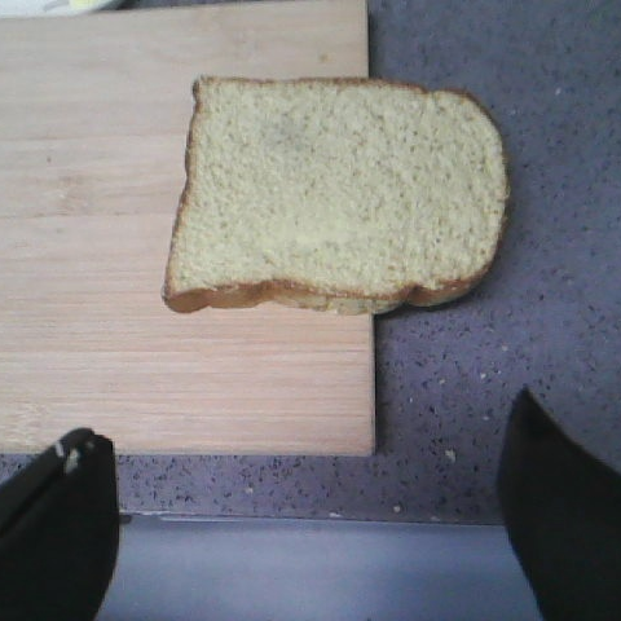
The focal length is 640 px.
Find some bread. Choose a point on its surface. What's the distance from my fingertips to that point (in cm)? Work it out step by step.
Where the fingertips would meet: at (307, 470), depth: about 11.7 cm
Bread: at (344, 194), depth: about 27.1 cm
Ahead = object depth - fingertip depth = 27.1 - 11.7 = 15.4 cm
Right of the fingertips: about 2.0 cm
Down from the fingertips: about -7.5 cm
Total distance = sqrt(ahead^2 + right^2 + down^2) = sqrt(15.4^2 + 2.0^2 + (-7.5)^2) = 17.2 cm
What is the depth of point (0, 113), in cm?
33.1
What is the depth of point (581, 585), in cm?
8.7
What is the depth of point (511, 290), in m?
0.283
